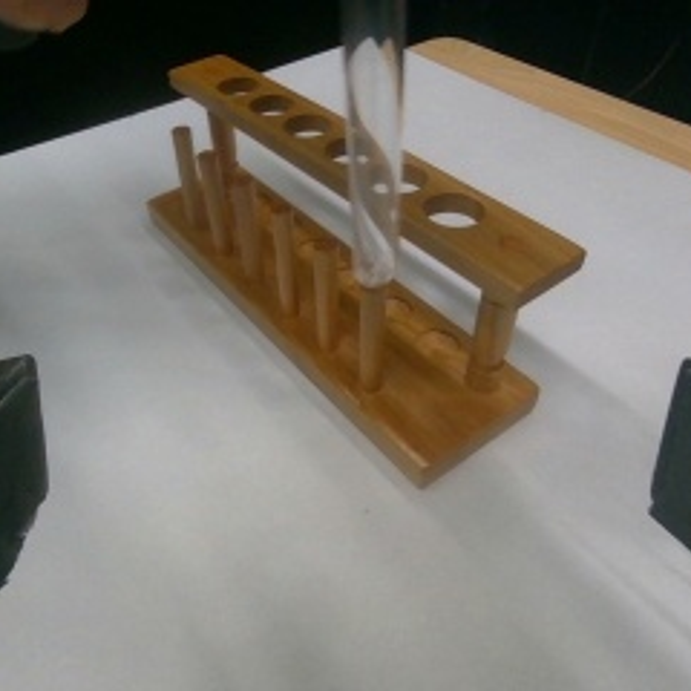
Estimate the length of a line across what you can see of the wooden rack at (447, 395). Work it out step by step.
Real span ≈ 20.6 cm
Edges: (176, 190), (533, 384)
Span in the image = √((533 − 176)² + (384 − 190)²) = 406 px
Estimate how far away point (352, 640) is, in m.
0.209
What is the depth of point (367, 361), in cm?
25.3
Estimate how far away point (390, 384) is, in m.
0.268
